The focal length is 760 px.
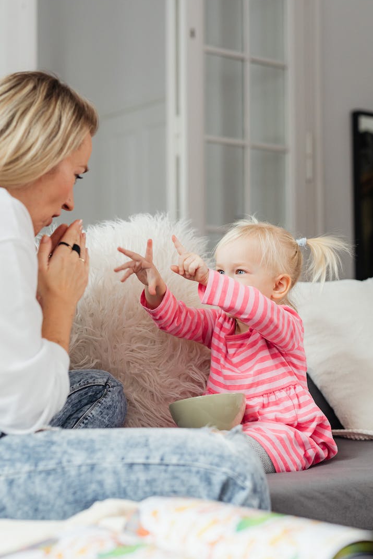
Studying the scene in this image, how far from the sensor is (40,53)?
16.7 ft

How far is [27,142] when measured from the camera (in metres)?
1.19

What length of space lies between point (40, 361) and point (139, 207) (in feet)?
12.0

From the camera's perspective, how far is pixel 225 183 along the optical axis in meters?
3.83

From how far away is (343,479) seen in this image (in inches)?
54.6

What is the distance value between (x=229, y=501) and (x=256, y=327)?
583mm

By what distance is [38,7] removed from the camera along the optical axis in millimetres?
5159

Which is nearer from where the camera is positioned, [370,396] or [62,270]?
[62,270]

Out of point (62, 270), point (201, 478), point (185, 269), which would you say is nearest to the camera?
point (201, 478)

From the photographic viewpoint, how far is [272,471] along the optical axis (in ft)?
4.80

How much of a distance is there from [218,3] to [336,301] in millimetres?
2302

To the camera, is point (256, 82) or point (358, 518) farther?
point (256, 82)

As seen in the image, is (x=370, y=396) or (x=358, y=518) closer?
(x=358, y=518)

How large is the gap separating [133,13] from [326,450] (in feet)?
12.0

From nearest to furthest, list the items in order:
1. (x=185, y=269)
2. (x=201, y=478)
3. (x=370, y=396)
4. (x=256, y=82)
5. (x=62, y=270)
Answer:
(x=201, y=478) → (x=62, y=270) → (x=185, y=269) → (x=370, y=396) → (x=256, y=82)

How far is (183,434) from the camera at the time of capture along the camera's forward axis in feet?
3.44

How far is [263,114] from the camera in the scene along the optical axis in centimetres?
400

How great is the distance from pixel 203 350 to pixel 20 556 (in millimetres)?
1004

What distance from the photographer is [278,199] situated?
4.01 metres

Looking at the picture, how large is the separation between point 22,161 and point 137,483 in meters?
0.52

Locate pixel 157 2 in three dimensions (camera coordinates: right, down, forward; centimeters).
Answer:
(-17, -163, 450)

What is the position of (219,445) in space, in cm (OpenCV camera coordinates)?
(4, 22, 103)

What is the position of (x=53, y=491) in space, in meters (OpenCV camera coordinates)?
(-0.18, 0.28, 1.01)
